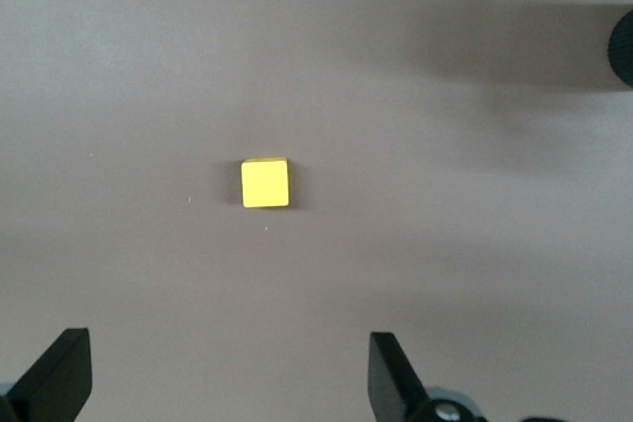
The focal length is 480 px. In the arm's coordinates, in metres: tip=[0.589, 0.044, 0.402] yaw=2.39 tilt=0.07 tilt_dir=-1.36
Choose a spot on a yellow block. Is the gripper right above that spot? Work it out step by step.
Yellow block: pixel (264, 176)
Spot straight below the gripper: (271, 201)
Error right in the picture ≈ -0.008 m
Error up in the picture ≈ 0.027 m
Picture right, in the arm's axes = (cos(yaw), sin(yaw)) = (cos(2.39), sin(2.39)) = (-0.731, 0.683)
Picture up, in the arm's axes = (-sin(yaw), cos(yaw)) = (-0.683, -0.731)
Move = error right × picture right + error up × picture up = -0.008 × (-0.731, 0.683) + 0.027 × (-0.683, -0.731) = (-0.013, -0.025) m
Goal = tip + move = (0.589, 0.044) + (-0.013, -0.025) = (0.576, 0.019) m
Length of the move = √((-0.013)² + (-0.025)²) = 0.028 m
Lined up (within 0.02 m)? 0.028 ≥ 0.02, so no
